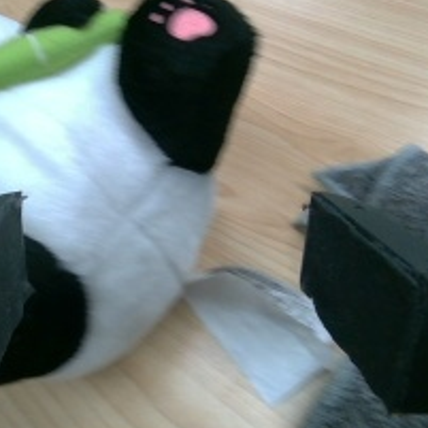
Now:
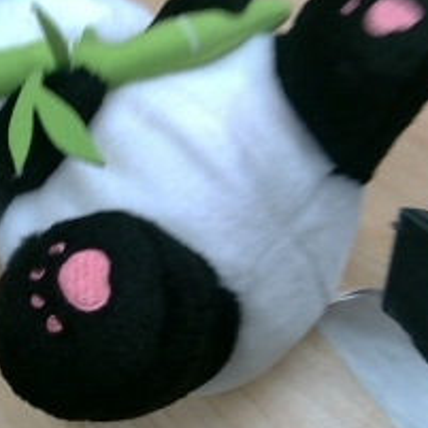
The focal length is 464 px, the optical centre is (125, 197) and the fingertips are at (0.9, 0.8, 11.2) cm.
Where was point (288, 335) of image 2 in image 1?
[145, 313]
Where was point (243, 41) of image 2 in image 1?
[90, 51]
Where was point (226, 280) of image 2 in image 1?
[68, 264]
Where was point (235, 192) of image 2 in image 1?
[74, 186]
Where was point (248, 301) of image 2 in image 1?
[94, 283]
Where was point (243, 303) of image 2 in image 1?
[90, 285]
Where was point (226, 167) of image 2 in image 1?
[65, 164]
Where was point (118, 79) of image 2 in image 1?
out of view
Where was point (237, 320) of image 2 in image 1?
[84, 301]
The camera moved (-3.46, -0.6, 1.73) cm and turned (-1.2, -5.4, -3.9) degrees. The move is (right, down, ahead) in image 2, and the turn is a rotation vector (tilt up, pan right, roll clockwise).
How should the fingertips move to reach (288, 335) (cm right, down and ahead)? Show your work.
Same point in image 1: (145, 313)
Lens distortion: small
Corrected for the turn = (145, 313) rotated by (1.2, 5.4, 3.9) degrees = (181, 306)
Shift in x = 181 - 288 = -107 px
Pixels from centre = 181 - 125 = 56 px
Depth = (focal length * move right - pixels from centre * move ahead) / shift = (464 * (-3.46) - 56 * 1.73) / (-107) = (-1605.44 - 96.88) / (-107) = -1702.32 / (-107) = 15.9 cm
Right of the camera = (x - centre x) * depth / focal length = (288 - 125) * 15.9 / 464 = 5.6 cm
Down from the camera = (y - centre y) * depth / focal length = (335 - 197) * 15.9 / 464 = 4.7 cm
Offset = (right, down, depth) - fingertips = (5.6, 4.7, 15.9) - (0.9, 0.8, 11.2) = (4.7, 3.9, 4.7) cm
If I closed now, would that point be between the fingertips? no
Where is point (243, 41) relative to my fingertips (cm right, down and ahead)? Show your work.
Same point in image 1: (90, 51)
Lens distortion: small
Corrected for the turn = (90, 51) rotated by (1.2, 5.4, 3.9) degrees = (144, 40)
Shift in x = 144 - 243 = -99 px
Pixels from centre = 144 - 125 = 19 px
Depth = (focal length * move right - pixels from centre * move ahead) / shift = (464 * (-3.46) - 19 * 1.73) / (-99) = (-1605.44 - 32.87) / (-99) = -1638.31 / (-99) = 16.5 cm
Right of the camera = (x - centre x) * depth / focal length = (243 - 125) * 16.5 / 464 = 4.2 cm
Down from the camera = (y - centre y) * depth / focal length = (41 - 197) * 16.5 / 464 = -5.5 cm
Offset = (right, down, depth) - fingertips = (4.2, -5.5, 16.5) - (0.9, 0.8, 11.2) = (3.3, -6.3, 5.3) cm
If I closed now, would that point be between the fingertips? no
